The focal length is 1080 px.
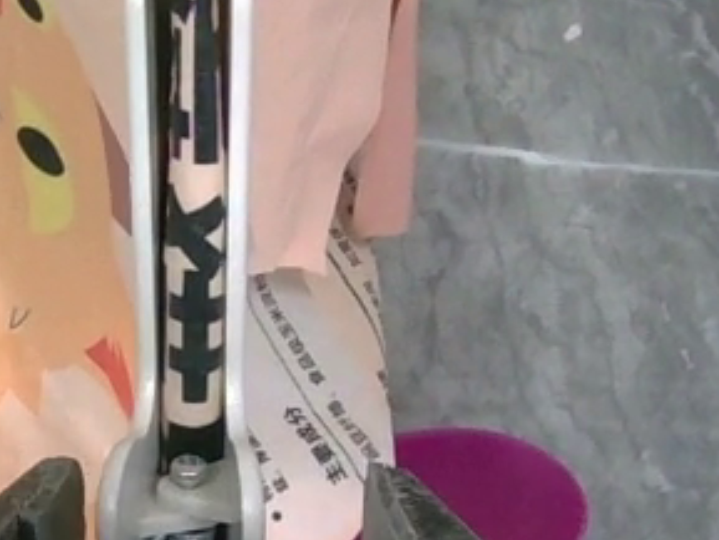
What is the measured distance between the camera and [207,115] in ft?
0.39

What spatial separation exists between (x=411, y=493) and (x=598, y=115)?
19.7cm

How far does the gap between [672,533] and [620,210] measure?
0.356 ft

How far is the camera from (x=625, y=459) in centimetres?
33.5

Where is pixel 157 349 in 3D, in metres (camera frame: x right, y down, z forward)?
(-0.024, 0.010, 0.127)

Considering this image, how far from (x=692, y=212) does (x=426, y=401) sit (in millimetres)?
93

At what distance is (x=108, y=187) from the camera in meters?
0.17

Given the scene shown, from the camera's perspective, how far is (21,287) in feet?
0.60

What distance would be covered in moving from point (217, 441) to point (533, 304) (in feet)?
0.64

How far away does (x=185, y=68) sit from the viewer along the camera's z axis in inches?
4.62

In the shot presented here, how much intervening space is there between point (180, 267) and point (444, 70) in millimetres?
181

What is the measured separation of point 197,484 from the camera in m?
0.13

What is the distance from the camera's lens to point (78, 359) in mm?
178

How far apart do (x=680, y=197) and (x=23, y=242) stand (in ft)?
0.66

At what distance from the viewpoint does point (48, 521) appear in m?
0.12

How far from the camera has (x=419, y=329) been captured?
30.8cm

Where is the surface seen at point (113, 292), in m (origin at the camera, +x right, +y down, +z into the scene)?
(-0.041, 0.004, 0.174)

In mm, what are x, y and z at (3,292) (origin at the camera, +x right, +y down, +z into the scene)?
(-62, 4, 185)
